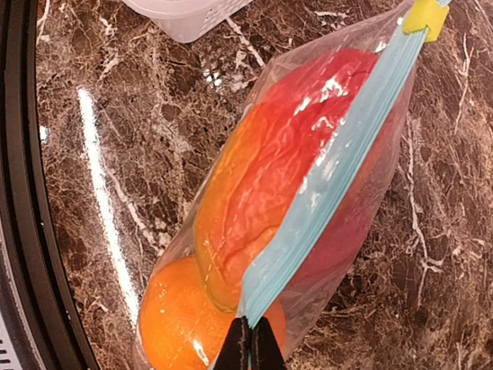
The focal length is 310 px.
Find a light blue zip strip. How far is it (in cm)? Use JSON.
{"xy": [330, 177], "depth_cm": 7.8}
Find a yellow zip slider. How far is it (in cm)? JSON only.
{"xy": [425, 13], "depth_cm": 6.7}
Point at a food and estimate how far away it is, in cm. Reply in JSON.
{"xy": [183, 329], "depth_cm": 10.6}
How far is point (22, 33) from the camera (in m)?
0.25
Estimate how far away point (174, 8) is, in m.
0.16
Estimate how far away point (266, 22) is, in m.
0.29
